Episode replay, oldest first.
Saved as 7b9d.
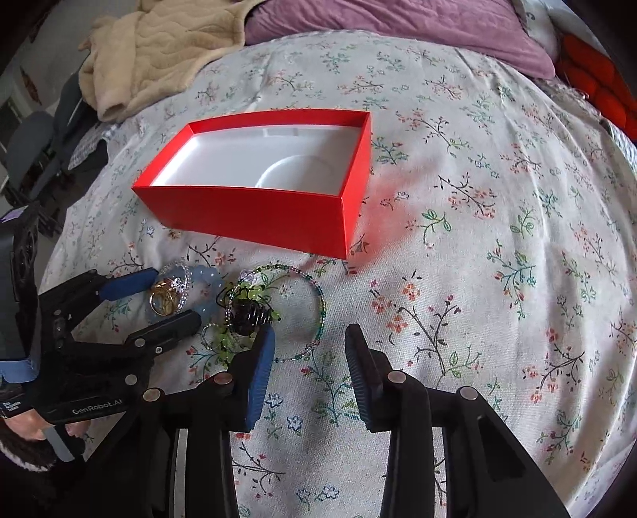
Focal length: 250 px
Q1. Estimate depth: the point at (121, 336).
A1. About 16.1 cm.

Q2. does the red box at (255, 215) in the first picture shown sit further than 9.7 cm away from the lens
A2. Yes.

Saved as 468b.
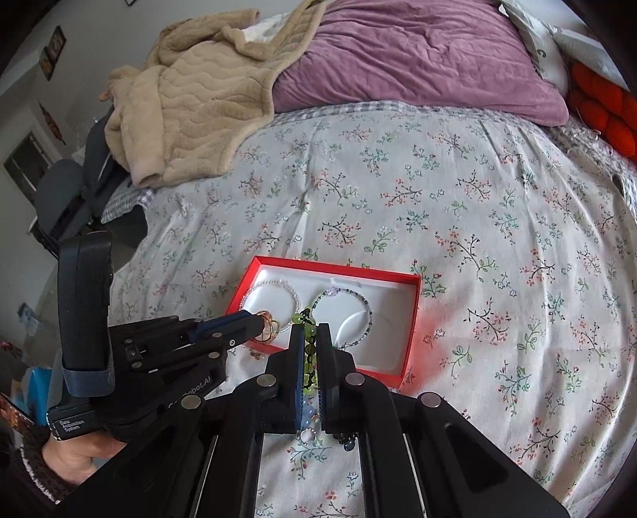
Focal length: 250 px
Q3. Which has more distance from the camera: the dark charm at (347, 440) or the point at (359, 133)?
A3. The point at (359, 133).

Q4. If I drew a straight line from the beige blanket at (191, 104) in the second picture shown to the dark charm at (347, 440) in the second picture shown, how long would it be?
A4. About 87.9 cm.

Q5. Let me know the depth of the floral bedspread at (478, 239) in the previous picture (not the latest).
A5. About 14.0 cm.

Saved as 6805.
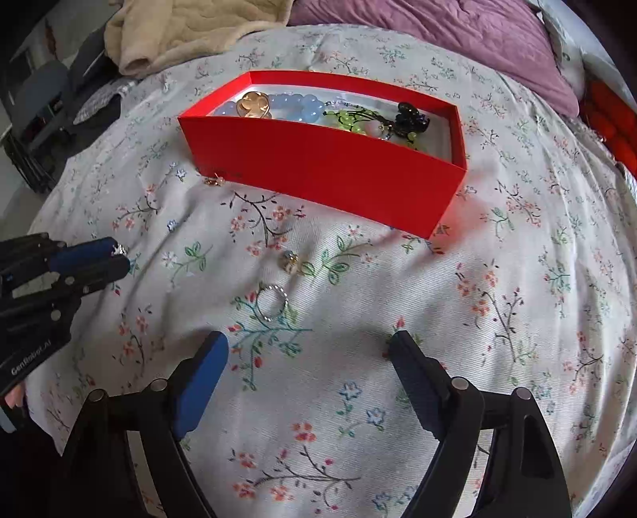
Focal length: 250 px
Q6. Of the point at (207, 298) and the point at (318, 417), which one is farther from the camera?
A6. The point at (207, 298).

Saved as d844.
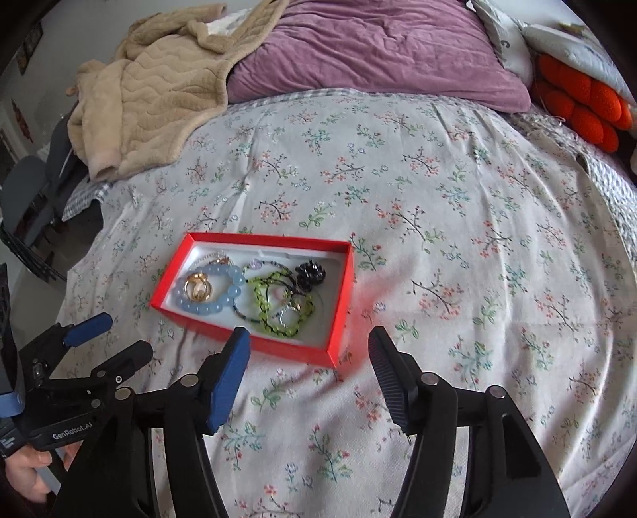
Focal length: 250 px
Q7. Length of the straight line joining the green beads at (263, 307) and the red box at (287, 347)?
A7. About 4.3 cm.

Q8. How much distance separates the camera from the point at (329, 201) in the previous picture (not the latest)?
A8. About 14.6 cm.

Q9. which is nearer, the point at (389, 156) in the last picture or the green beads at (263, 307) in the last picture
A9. The green beads at (263, 307) in the last picture.

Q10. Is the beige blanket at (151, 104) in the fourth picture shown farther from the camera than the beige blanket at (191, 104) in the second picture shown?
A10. No.

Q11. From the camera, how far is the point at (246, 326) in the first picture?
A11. About 14.2 cm.

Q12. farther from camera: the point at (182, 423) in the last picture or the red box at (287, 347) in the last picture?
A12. The red box at (287, 347) in the last picture.

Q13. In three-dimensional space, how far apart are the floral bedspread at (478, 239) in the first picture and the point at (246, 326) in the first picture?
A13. About 16.4 cm.

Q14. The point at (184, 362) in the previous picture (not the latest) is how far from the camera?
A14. About 8.3 cm.

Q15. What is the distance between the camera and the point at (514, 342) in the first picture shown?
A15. About 10.8 cm.

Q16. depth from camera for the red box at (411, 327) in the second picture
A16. About 19.1 cm.

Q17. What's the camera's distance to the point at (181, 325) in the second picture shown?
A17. About 17.6 cm.

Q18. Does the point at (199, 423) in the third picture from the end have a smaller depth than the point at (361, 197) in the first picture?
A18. Yes.

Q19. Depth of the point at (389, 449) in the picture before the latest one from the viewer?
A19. About 8.7 cm.

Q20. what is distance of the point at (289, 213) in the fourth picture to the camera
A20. About 29.8 cm.

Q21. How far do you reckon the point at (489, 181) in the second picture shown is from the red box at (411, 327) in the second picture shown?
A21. About 26.6 cm.

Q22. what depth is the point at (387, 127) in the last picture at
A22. About 32.2 cm.

